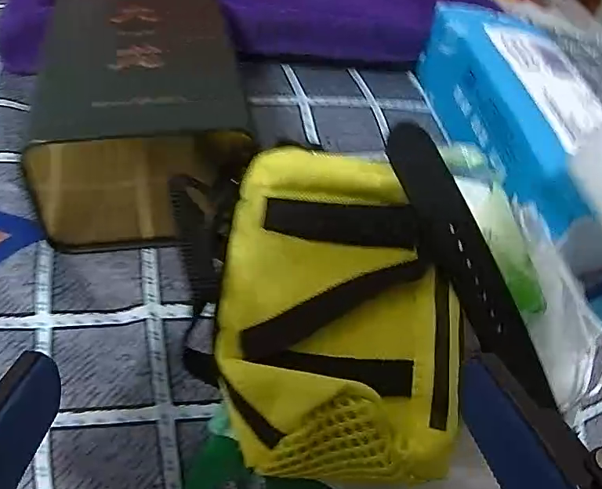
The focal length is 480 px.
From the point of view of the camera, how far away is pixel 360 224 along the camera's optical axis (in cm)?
14.9

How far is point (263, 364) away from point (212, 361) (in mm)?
15

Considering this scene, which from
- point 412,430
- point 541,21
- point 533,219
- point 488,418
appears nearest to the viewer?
point 488,418

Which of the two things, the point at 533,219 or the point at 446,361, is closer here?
the point at 446,361

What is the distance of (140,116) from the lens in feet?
0.459

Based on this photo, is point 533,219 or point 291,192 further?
point 533,219

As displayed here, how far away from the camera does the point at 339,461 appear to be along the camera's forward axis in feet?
0.389

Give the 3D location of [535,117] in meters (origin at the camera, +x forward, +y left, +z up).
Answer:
(0.205, -0.113, 0.058)

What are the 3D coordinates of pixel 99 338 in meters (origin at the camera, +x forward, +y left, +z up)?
(0.158, 0.071, -0.034)

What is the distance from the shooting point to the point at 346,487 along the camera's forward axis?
13.8 cm

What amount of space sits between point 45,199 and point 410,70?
0.238 metres

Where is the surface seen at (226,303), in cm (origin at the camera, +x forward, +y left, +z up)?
(13.7, 2.1, -1.7)

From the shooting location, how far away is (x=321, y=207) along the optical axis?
0.151 meters

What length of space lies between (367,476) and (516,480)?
50 millimetres

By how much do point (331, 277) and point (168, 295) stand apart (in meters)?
0.066

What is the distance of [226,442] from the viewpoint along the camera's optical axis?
0.137 metres

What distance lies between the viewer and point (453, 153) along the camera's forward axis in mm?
201

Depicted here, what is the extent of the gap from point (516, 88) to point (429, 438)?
6.93 inches

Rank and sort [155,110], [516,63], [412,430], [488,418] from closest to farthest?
[488,418]
[412,430]
[155,110]
[516,63]

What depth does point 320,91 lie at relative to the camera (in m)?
0.263

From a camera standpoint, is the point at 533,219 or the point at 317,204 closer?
the point at 317,204

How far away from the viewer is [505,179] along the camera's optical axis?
219 millimetres

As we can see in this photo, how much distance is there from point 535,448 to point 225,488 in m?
0.092
